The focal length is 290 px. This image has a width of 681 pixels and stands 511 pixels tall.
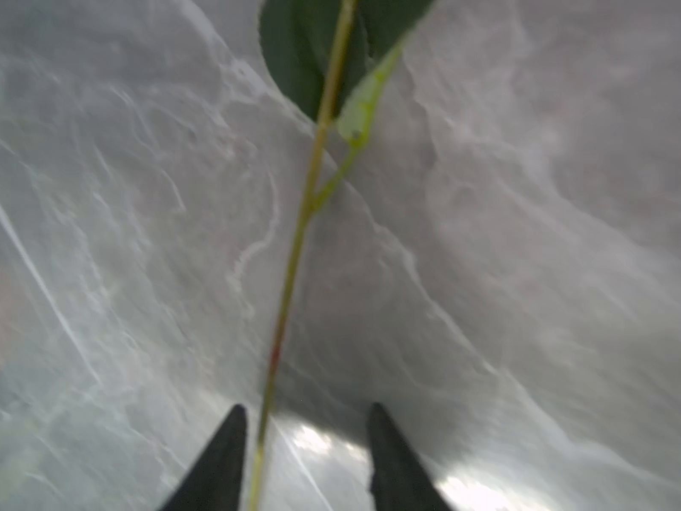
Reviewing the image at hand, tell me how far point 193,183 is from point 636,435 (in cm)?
15.0

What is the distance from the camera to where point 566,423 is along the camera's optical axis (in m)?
0.086

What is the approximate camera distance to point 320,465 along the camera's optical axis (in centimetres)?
9.9

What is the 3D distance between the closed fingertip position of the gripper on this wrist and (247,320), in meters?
0.038

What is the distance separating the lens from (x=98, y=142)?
0.107 meters

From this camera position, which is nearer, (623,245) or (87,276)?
(623,245)

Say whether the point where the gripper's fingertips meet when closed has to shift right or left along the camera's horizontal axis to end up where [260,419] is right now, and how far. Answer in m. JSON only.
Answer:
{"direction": "left", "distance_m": 0.020}

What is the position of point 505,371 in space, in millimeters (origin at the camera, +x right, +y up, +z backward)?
(47, -31, -88)

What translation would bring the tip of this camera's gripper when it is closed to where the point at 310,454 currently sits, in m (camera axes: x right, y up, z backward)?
(-0.001, -0.015, -0.005)

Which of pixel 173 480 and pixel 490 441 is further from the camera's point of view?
pixel 173 480

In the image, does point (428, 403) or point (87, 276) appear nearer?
point (428, 403)

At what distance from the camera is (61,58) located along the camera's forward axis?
107mm

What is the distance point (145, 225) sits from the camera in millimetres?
105

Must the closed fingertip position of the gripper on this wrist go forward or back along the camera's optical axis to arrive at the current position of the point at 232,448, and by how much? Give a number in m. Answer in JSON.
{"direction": "back", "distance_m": 0.020}

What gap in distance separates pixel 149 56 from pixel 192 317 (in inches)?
3.68

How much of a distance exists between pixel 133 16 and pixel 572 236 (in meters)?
0.162

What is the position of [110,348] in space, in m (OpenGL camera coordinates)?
(-0.100, -0.038, -0.113)

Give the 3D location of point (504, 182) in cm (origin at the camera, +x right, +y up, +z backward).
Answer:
(4.5, 1.9, -8.4)

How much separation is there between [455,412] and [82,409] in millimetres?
157

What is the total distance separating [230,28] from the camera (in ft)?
0.309

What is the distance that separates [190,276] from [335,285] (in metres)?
0.056

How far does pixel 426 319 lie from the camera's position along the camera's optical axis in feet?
0.296

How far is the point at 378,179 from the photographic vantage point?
0.294 feet

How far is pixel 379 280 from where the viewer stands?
3.61 inches

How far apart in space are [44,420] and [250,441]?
0.112m
